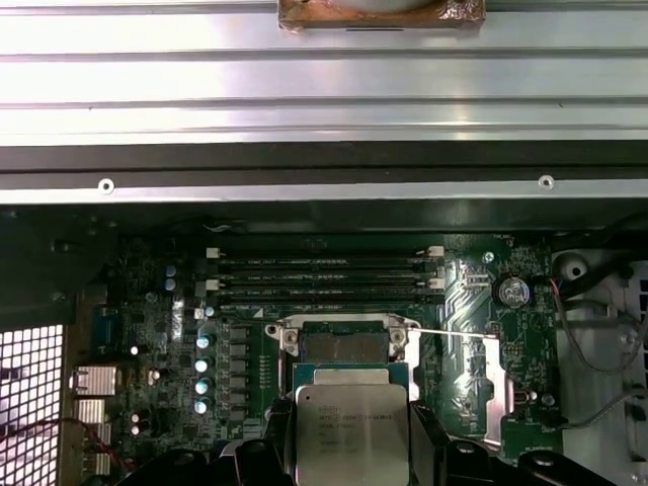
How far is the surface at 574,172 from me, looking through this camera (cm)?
12.4 centimeters.
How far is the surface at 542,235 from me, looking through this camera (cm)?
27.1 centimeters.
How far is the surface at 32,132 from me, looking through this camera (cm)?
30.2 centimeters.
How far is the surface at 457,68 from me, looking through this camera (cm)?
30.4 centimeters.
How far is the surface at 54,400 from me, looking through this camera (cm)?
22.3 centimeters.
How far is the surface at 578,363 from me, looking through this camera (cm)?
27.6 centimeters.
